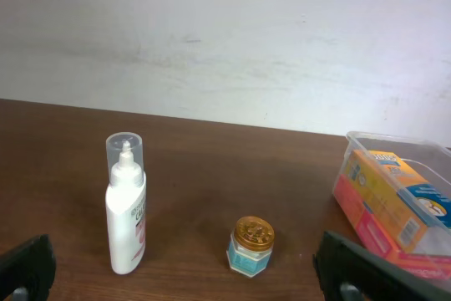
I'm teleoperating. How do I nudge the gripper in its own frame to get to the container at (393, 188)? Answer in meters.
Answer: Move 0.231 m right, 0.098 m down and 0.182 m forward.
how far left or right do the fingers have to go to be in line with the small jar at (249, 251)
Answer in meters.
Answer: It's 0.061 m right.
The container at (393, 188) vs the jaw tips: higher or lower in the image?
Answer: The container at (393, 188) is higher in the image.
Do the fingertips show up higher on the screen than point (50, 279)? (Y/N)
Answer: Y.
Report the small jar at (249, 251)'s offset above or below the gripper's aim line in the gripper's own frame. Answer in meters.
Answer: It's 0.134 m down.
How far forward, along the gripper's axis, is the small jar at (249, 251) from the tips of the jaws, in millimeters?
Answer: The small jar at (249, 251): 126 mm.
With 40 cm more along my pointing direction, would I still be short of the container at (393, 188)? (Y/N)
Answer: N
